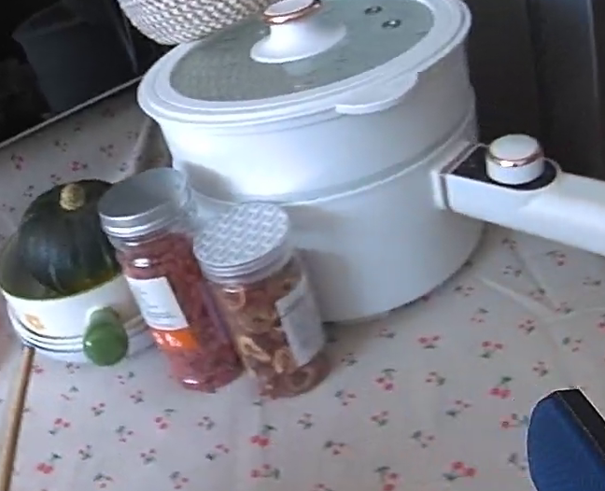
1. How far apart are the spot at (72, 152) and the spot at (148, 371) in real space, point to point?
31.0cm
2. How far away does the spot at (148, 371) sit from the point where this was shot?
49.5cm
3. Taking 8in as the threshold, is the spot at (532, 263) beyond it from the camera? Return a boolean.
True
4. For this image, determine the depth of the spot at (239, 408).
44.9cm
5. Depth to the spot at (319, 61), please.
43.1cm
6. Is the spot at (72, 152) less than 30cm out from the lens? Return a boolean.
False
